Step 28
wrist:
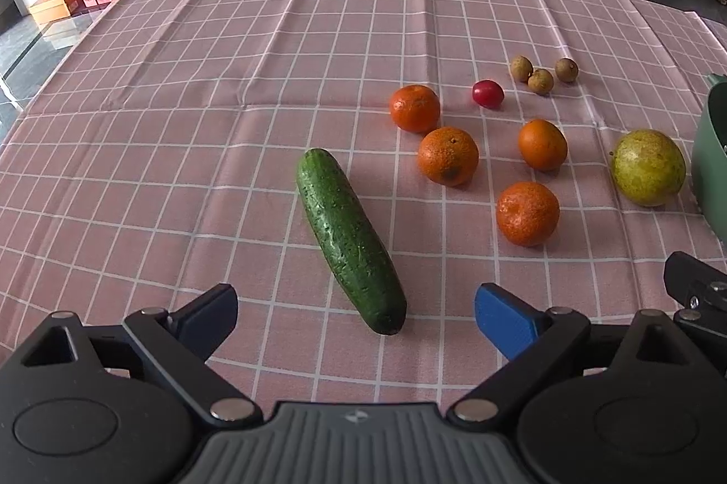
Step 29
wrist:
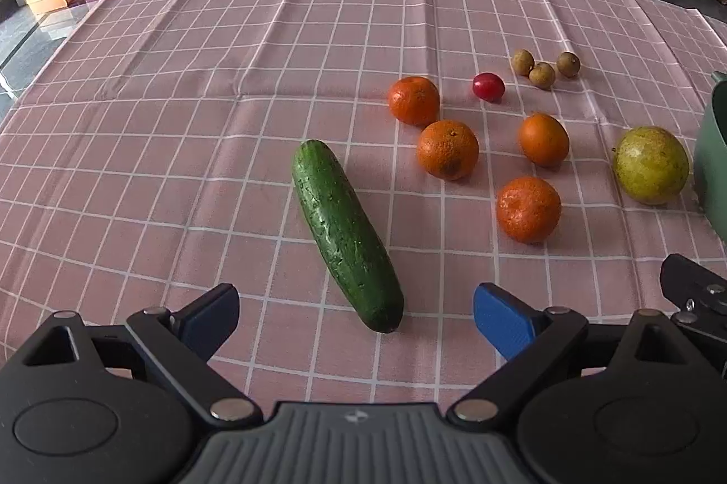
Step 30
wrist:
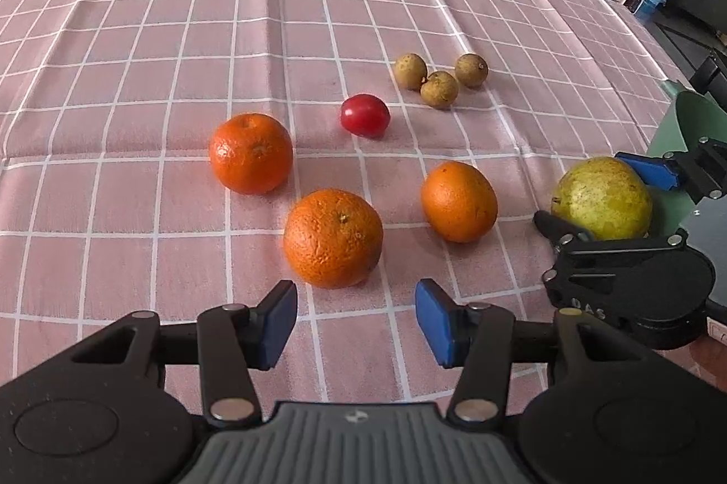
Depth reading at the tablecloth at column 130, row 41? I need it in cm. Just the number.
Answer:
27.3
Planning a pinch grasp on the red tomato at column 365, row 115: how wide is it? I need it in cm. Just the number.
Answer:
3.2
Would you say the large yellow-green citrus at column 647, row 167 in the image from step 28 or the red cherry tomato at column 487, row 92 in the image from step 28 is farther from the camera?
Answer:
red cherry tomato
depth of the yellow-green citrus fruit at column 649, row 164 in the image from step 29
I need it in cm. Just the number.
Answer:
26.3
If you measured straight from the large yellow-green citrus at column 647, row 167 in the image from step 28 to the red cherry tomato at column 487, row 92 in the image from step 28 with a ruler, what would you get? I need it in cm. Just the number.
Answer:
16.2
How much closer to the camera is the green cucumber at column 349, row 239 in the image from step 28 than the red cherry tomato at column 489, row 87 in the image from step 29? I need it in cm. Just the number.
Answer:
9.2
